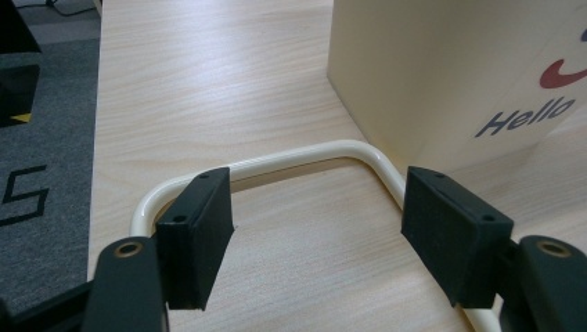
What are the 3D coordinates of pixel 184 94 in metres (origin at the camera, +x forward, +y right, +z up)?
(0.245, -0.088, 0.059)

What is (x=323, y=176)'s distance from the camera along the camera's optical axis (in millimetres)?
202

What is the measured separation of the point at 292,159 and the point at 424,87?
0.287 feet

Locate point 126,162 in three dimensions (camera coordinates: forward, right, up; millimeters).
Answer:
(201, -112, 3)

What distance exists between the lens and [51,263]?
0.770m

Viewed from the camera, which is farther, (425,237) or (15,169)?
(15,169)

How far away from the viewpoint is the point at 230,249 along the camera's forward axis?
0.169 metres

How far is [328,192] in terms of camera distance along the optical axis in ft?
0.638

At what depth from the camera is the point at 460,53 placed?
133 mm

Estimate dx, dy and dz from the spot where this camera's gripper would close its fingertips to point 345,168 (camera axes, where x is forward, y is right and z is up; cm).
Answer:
(9.4, 2.7, 0.6)

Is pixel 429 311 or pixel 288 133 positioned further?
pixel 288 133

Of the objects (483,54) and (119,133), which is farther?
(119,133)

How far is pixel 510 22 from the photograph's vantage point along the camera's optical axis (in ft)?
0.381

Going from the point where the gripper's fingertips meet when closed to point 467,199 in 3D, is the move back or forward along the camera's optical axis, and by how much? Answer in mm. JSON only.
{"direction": "back", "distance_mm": 35}

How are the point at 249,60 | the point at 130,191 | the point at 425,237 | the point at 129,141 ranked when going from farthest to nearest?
the point at 249,60 → the point at 129,141 → the point at 130,191 → the point at 425,237

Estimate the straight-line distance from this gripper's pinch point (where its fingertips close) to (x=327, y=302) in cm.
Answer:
7.6

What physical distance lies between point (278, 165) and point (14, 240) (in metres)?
0.980

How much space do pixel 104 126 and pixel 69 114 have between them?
1.121 m

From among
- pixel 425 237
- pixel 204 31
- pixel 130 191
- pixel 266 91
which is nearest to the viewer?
pixel 425 237

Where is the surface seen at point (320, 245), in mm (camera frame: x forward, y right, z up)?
(173, 16, -45)

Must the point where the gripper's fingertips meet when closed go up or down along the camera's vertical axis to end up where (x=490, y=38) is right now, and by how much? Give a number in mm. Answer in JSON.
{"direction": "up", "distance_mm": 60}

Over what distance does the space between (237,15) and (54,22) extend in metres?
1.699

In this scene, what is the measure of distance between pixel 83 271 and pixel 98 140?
735 mm

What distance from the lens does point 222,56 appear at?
27.9 cm

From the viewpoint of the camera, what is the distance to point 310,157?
0.650ft

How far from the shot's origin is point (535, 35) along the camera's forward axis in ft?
0.399

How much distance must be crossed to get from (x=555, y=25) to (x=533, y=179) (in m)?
0.128
